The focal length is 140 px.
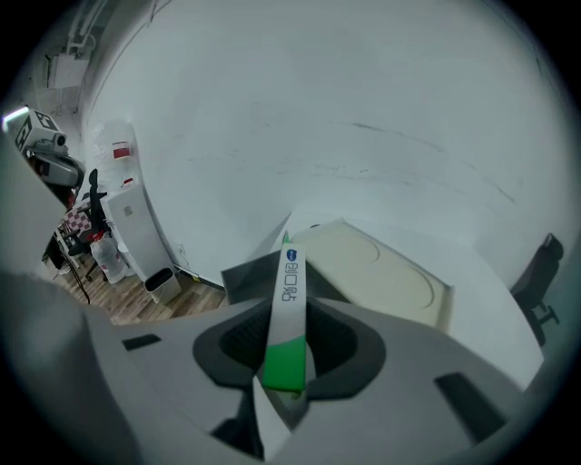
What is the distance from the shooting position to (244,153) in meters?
0.41

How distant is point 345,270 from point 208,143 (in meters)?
0.58

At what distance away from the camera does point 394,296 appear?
122mm

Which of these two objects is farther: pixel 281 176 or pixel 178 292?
pixel 178 292

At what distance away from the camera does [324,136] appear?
0.33 m

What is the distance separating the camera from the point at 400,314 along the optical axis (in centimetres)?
10.4

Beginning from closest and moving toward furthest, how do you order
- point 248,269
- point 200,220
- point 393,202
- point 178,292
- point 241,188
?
point 248,269
point 393,202
point 241,188
point 200,220
point 178,292

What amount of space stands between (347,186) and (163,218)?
1.00 m

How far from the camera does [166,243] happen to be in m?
0.80

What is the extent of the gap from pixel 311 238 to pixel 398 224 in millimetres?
382

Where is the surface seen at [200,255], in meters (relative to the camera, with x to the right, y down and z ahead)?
(-0.554, 0.148, 0.738)

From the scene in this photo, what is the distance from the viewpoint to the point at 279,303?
0.09 meters

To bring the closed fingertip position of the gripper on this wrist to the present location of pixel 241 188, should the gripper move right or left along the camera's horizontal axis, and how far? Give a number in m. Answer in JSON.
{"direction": "left", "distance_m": 0.176}

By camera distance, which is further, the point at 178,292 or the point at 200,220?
the point at 178,292

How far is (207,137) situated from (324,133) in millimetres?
408

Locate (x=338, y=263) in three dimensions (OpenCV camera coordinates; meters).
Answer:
(0.059, 0.041, 0.165)

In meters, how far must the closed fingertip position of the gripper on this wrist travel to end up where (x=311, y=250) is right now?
0.09

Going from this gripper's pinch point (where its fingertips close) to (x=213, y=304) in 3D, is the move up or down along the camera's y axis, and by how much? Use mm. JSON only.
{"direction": "down", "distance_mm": 440}

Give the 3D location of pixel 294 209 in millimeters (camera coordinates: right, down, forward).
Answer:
(11, -75, 465)

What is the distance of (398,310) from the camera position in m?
0.11

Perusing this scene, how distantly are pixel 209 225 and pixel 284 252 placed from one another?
61.4 centimetres

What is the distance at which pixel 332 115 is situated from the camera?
0.30 m

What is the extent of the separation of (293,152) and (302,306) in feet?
1.32

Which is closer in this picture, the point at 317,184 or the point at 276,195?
the point at 317,184

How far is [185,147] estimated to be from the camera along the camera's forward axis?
1.401ft

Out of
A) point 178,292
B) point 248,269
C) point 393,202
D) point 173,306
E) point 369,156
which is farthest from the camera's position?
point 178,292

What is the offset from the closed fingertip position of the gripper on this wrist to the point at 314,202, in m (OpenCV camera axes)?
(0.082, -0.148, 0.329)
